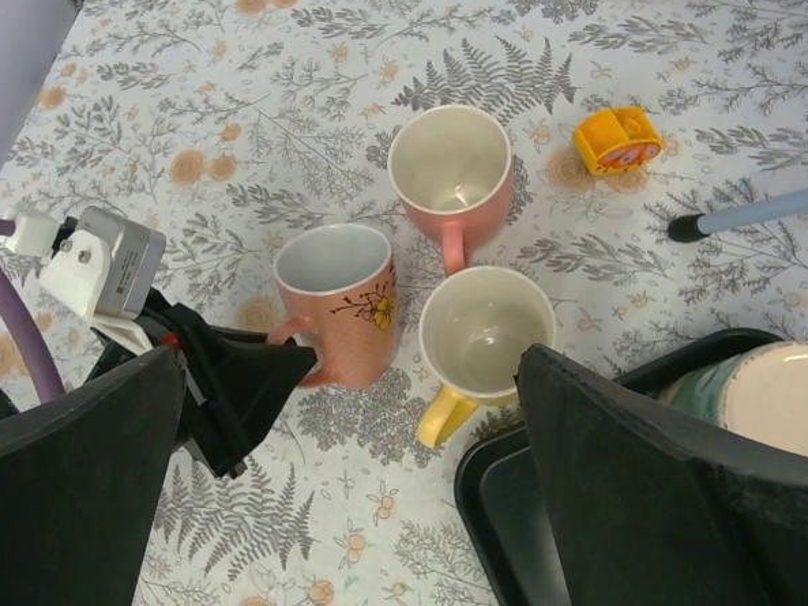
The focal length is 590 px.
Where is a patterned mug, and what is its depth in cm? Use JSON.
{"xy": [335, 262], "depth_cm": 42.8}
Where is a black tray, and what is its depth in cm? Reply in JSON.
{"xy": [496, 480], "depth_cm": 41.6}
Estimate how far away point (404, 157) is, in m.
0.413
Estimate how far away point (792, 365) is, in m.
0.267
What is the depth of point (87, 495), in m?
0.097
